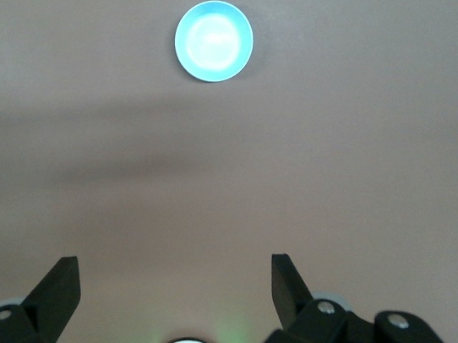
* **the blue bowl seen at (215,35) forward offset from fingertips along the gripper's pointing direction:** 395 mm
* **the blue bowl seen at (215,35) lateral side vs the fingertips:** right
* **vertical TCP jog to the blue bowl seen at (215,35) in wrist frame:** up by 190 mm
